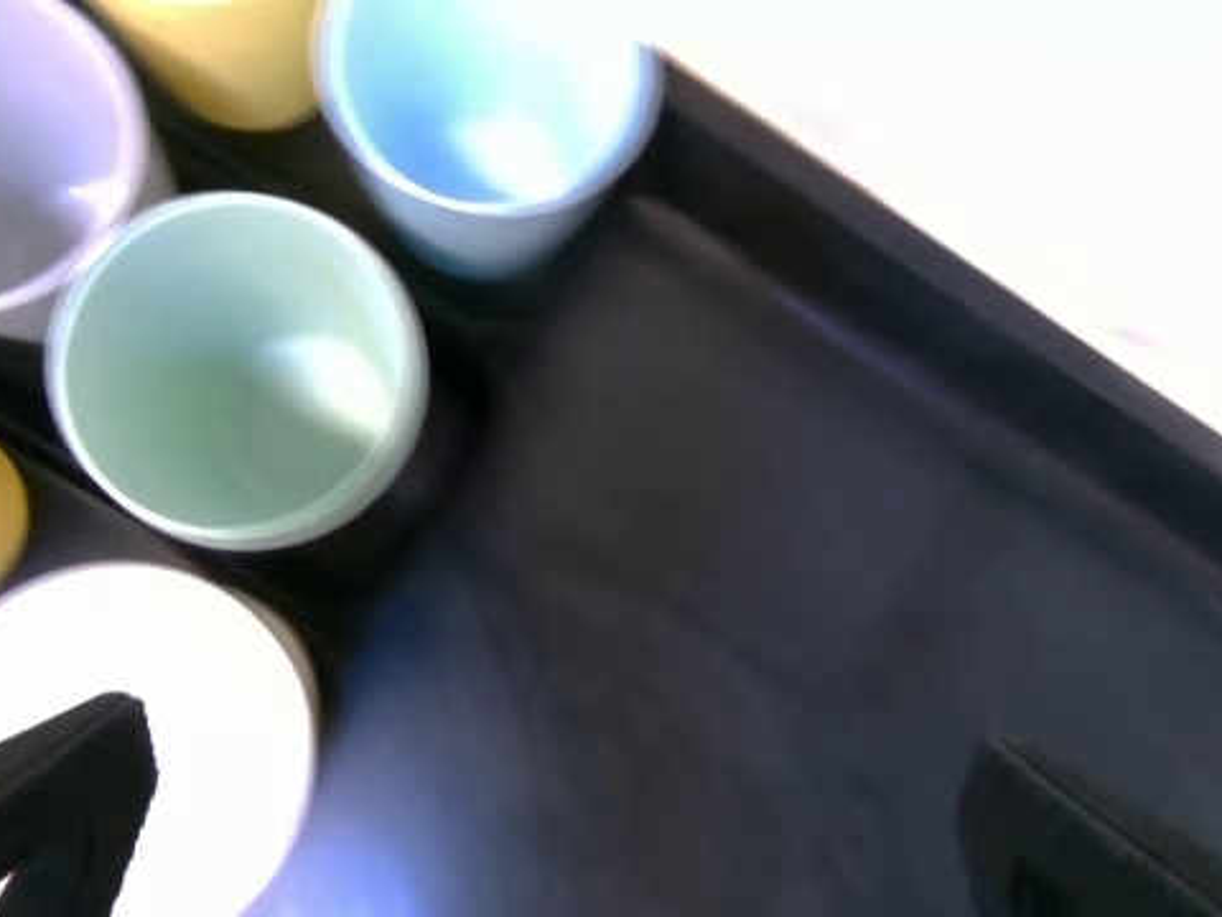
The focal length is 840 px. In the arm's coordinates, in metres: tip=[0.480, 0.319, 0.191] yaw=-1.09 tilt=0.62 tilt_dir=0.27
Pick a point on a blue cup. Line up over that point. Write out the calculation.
Blue cup: at (487, 92)
Going straight down, the gripper lands at: (477, 633)
Gap right in the picture: about -0.006 m
Gap up in the picture: about 0.143 m
Picture right, in the arm's axes = (cos(yaw), sin(yaw)) = (cos(-1.09), sin(-1.09)) = (0.462, -0.887)
Picture up, in the arm's axes = (-sin(yaw), cos(yaw)) = (0.887, 0.462)
Move = gap right * picture right + gap up * picture up = -0.006 * (0.462, -0.887) + 0.143 * (0.887, 0.462) = (0.124, 0.071) m
Target = tip + move = (0.480, 0.319) + (0.124, 0.071) = (0.604, 0.390) m
Length of the move = sqrt(0.124^2 + 0.071^2) = 0.143 m
Lined up before moving (within 0.02 m)? 0.143 >= 0.02, so no
